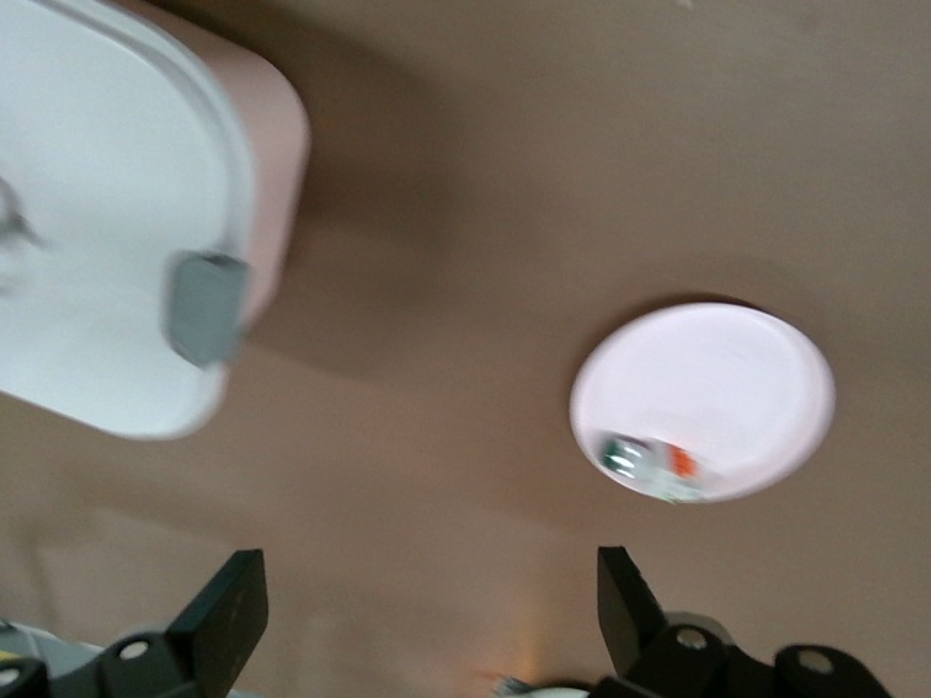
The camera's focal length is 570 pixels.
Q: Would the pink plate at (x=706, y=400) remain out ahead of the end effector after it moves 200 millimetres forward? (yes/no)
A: yes
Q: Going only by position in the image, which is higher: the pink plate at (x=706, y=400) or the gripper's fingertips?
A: the pink plate at (x=706, y=400)
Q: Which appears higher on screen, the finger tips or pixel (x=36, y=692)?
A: the finger tips
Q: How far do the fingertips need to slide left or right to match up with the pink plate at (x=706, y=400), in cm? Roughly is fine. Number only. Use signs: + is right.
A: +20
